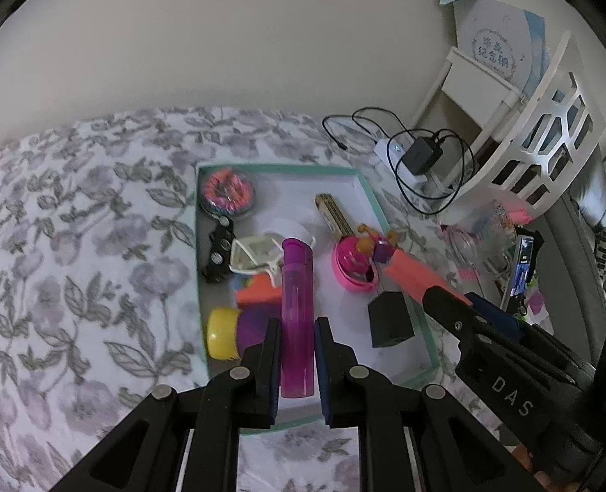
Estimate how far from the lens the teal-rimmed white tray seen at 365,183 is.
0.355m.
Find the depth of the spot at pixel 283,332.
0.117m.
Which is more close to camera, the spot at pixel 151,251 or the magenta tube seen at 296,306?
The magenta tube seen at 296,306.
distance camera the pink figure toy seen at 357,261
0.262m.
